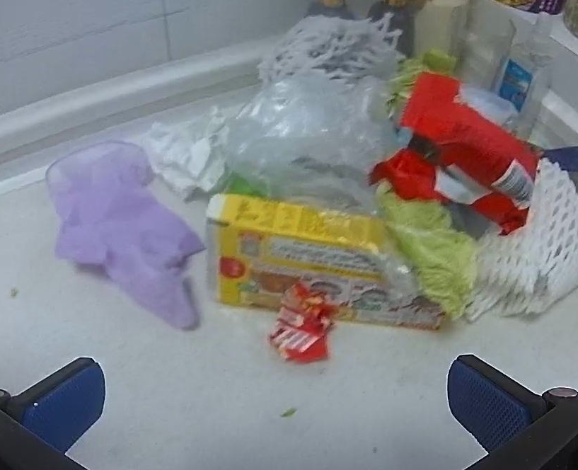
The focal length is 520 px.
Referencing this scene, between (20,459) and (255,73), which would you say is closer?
(20,459)

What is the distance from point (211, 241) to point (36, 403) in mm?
237

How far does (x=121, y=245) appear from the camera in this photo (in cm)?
35.9

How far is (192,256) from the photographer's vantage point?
387mm

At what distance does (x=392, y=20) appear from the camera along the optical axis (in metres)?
0.449

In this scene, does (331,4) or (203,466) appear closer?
(203,466)

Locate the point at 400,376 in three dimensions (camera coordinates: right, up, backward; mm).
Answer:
(72, -90, -327)

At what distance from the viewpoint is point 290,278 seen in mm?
331

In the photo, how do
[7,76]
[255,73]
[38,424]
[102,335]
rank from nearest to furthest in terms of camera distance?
[38,424], [102,335], [7,76], [255,73]

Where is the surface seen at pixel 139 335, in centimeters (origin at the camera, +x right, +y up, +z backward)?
(-9.9, -6.7, -33.9)

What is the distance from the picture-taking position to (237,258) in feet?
1.079

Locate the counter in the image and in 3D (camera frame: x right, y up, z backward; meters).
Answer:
[149,383], at (-0.087, -0.093, -0.317)

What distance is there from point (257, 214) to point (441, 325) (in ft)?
0.491

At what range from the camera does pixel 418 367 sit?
332mm

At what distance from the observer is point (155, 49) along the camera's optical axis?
1.455ft

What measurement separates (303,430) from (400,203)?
0.144 m

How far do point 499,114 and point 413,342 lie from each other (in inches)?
6.52

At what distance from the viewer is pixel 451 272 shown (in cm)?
28.1
